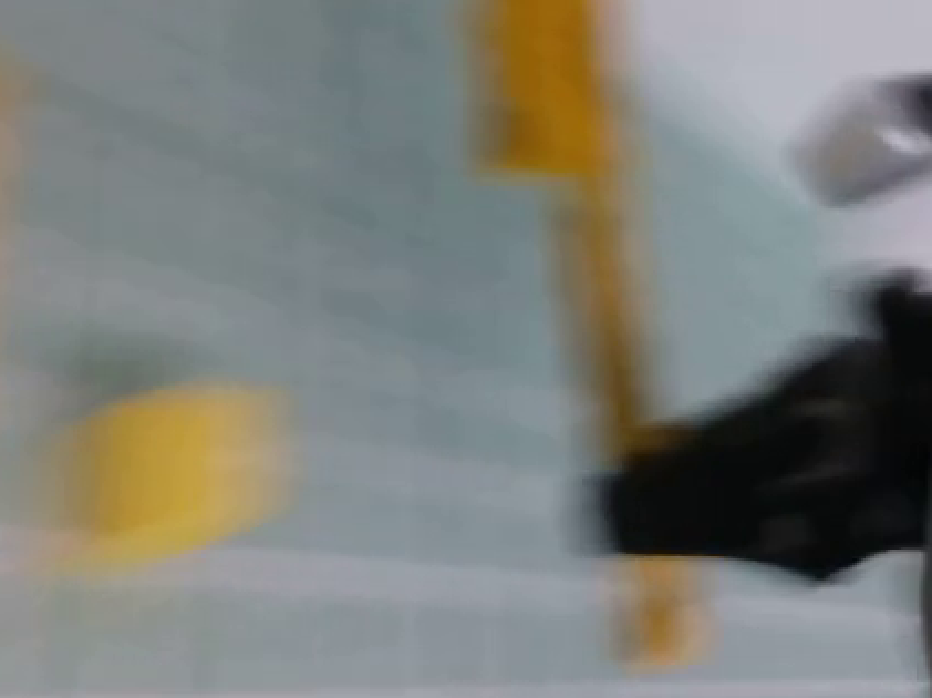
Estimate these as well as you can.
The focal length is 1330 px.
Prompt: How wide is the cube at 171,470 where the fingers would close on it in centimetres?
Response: 5.6

